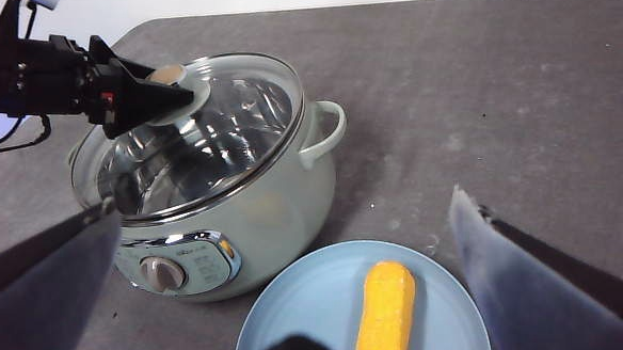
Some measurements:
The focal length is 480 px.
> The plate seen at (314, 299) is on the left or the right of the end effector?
Right.
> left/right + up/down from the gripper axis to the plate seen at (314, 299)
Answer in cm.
Right 2.2 centimetres, then down 23.7 centimetres.
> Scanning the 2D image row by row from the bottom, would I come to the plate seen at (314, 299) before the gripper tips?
Yes.
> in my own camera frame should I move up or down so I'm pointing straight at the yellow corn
Down.
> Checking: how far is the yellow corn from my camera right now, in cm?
Approx. 38.9 centimetres.
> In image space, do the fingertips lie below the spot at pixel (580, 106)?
Yes.
